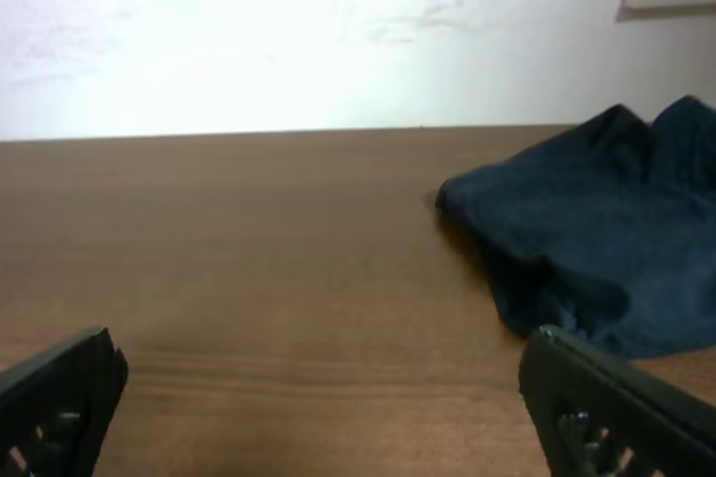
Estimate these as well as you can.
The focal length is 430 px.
lens-to-navy fabric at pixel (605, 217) distance (inches): 11.9
the navy fabric left or right of hand: right
